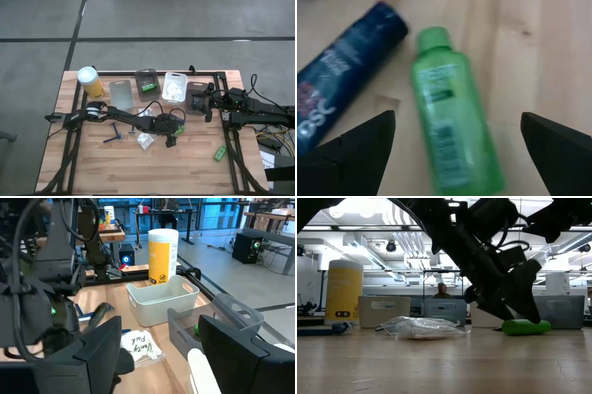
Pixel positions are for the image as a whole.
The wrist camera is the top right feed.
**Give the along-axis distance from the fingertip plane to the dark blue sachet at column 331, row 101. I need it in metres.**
Approximately 0.01 metres

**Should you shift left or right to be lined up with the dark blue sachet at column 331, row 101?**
Left

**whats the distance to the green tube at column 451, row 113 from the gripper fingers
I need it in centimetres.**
Approximately 1 centimetre

